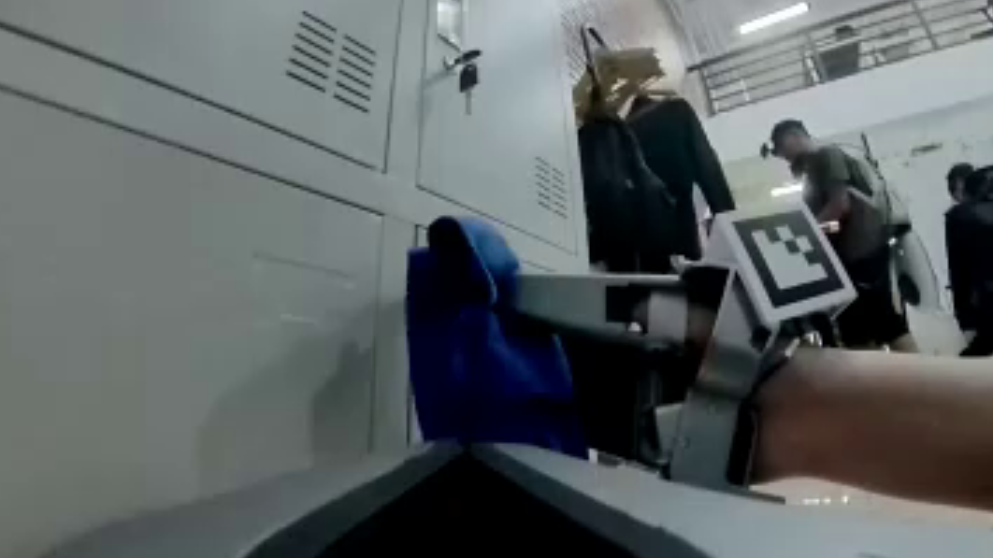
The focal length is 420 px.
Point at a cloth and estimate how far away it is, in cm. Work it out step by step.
Pixel: (469, 346)
Edges: (407, 344), (550, 333)
Apparent size = √((550 - 407)² + (344 - 333)²) = 143 px
True size ≈ 7.9 cm
Depth = focal length × true size / apparent size = 420 × 7.9 / 143 = 23.2 cm
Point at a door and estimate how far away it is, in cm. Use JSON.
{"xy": [122, 284], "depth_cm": 16.1}
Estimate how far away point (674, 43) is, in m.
4.317
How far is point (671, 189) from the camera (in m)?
1.353
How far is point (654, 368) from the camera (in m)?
0.205
